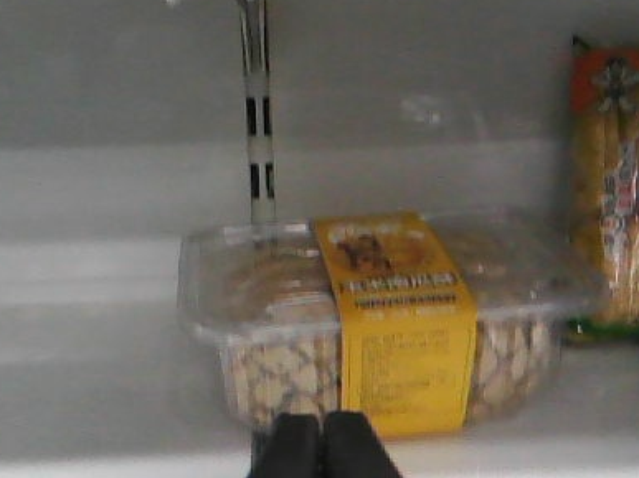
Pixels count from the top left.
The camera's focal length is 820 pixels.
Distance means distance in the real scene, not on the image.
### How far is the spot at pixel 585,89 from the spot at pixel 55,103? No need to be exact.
38cm

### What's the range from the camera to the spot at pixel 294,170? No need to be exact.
62cm

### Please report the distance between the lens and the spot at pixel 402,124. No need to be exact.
61cm

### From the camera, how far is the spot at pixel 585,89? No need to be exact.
57cm

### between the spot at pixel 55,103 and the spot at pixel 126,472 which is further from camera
the spot at pixel 55,103

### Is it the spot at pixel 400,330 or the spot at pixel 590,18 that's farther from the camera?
the spot at pixel 590,18

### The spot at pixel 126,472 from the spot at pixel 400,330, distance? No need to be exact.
18cm

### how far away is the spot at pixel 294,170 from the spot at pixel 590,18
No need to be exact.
24cm

